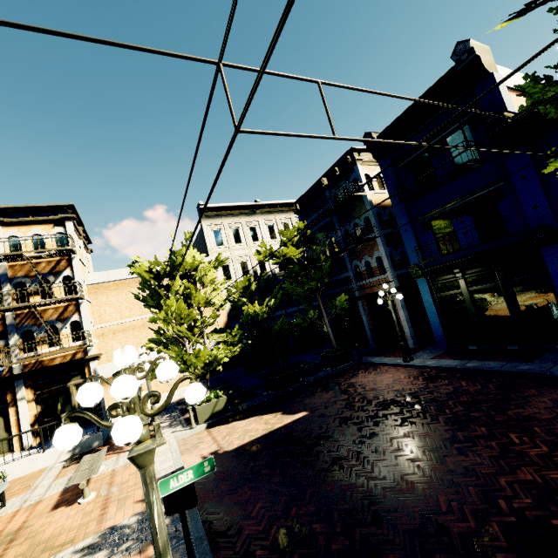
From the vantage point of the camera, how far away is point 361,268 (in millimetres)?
17828

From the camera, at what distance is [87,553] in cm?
554

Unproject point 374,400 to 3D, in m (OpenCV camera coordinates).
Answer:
(3.33, 4.24, 9.73)

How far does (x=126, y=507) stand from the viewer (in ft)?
22.5

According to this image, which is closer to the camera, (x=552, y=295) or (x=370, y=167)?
(x=552, y=295)

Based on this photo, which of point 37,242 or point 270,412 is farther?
point 37,242

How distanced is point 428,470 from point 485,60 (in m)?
13.3

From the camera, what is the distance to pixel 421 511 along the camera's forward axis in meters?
4.65

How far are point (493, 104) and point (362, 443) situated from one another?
12.3 metres

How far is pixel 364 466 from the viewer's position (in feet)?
20.4

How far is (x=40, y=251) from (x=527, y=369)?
21956mm

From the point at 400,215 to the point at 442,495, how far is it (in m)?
12.2

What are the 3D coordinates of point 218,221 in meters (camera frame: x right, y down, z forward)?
(-5.03, -4.74, 23.14)

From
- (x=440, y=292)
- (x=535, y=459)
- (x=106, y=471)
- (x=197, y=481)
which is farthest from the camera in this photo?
(x=440, y=292)

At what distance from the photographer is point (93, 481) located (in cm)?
886

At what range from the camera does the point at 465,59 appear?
10188mm

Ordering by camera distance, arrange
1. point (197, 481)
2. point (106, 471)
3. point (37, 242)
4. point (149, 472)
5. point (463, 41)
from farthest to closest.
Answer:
point (37, 242), point (463, 41), point (106, 471), point (197, 481), point (149, 472)

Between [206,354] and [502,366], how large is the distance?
434 inches

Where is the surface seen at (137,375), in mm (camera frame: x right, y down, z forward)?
(-1712, 1164, 3371)

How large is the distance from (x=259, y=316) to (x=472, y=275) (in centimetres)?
959

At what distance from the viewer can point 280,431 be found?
364 inches

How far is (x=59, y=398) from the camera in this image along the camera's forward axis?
14133 mm

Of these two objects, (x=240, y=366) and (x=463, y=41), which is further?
(x=240, y=366)
